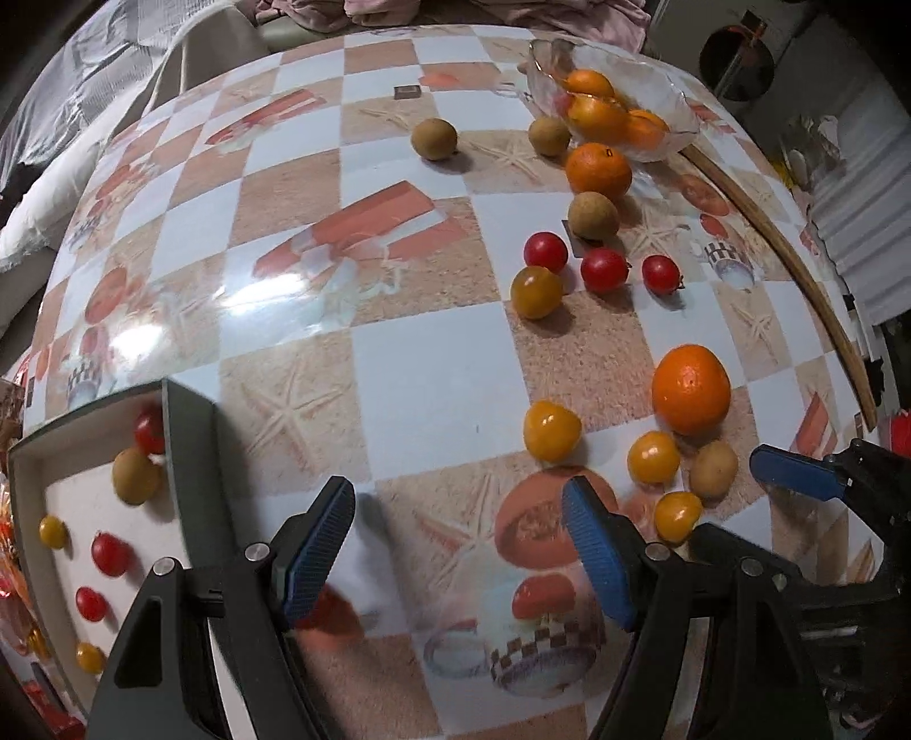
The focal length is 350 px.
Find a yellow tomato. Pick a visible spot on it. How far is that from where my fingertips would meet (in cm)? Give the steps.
Where the fingertips would meet: pixel (458, 479), depth ≈ 13.1 cm
Yellow tomato: pixel (552, 430), depth ≈ 11.9 cm
Forward = object depth - fingertip depth = 11.9 - 13.1 = -1.2 cm
Right of the fingertips ≈ 3.3 cm
Down from the fingertips ≈ -2.0 cm
Straight-line distance = √(forward² + right² + down²) = √((-1.2)² + 3.3² + (-2.0)²) = 4.0 cm
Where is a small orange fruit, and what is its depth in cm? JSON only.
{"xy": [596, 168], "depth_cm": 14.5}
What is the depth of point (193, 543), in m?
0.087
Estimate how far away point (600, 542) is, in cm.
8.0
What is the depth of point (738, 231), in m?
0.179
